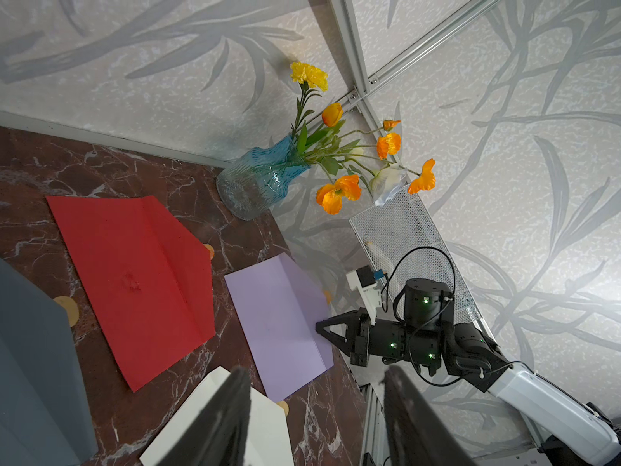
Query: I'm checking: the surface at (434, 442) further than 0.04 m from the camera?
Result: Yes
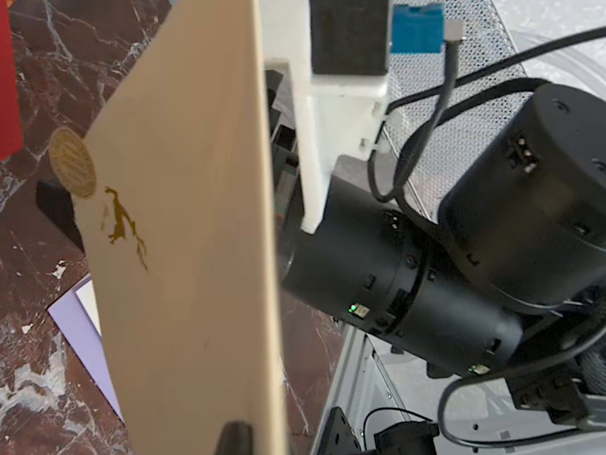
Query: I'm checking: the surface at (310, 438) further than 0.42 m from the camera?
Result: Yes
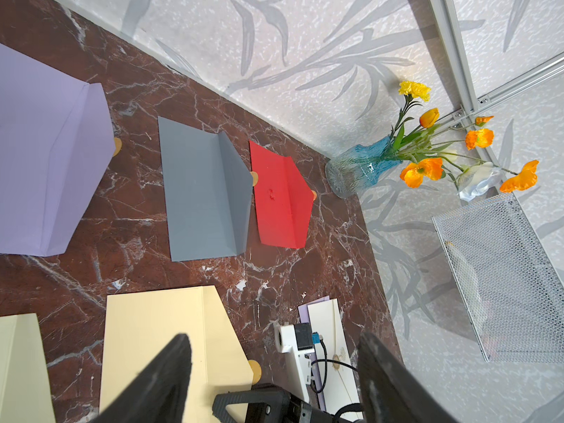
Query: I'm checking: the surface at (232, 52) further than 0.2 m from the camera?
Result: Yes
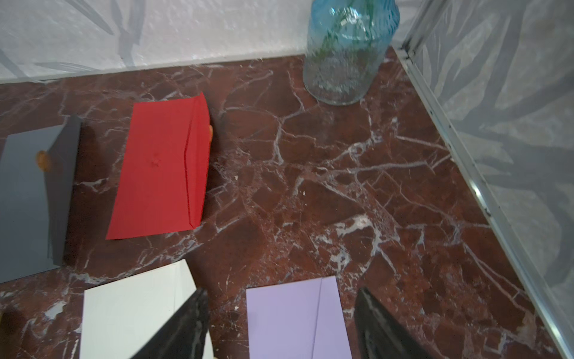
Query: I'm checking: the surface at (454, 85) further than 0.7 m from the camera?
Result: No
